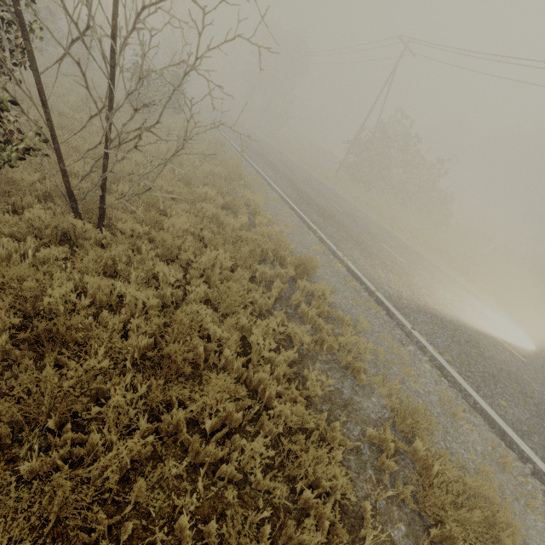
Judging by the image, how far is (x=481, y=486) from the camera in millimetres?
3482

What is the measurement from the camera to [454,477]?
3703 mm

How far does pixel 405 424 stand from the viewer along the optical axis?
14.3 feet

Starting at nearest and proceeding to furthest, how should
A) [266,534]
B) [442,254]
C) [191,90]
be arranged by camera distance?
1. [266,534]
2. [442,254]
3. [191,90]

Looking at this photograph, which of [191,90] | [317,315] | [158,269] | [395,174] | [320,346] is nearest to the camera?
[158,269]

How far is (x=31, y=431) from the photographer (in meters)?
2.83

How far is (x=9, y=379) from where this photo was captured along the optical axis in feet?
10.3

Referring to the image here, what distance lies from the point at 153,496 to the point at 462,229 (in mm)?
33009

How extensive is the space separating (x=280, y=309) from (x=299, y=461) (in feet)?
10.0

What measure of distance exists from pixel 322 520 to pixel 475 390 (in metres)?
4.77

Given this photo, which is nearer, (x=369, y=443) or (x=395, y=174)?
(x=369, y=443)

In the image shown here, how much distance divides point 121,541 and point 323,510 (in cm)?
202

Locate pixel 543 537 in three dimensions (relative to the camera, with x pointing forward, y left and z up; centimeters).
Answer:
(383, -381, -373)

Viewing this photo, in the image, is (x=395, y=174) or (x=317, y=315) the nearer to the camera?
(x=317, y=315)

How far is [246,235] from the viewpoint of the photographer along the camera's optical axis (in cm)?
743

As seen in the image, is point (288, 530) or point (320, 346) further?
point (320, 346)

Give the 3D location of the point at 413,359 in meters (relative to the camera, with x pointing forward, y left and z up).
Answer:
(6.24, -3.23, -2.00)

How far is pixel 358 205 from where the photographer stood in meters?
19.7

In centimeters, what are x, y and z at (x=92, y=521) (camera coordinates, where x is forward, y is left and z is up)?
(244, 161, -223)

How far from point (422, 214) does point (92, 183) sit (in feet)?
87.5

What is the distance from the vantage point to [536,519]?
4.04 m
